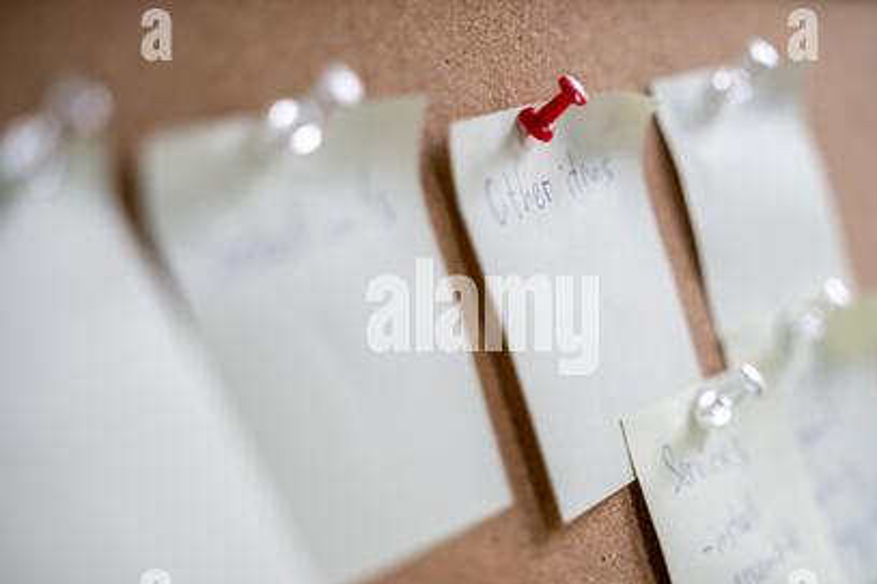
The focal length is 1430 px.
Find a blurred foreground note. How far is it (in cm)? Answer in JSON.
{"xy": [317, 328], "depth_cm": 20.9}
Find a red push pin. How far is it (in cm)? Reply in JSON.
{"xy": [552, 108], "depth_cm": 23.6}
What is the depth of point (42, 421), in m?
0.189
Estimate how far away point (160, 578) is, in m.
0.195
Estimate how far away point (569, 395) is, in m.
0.238
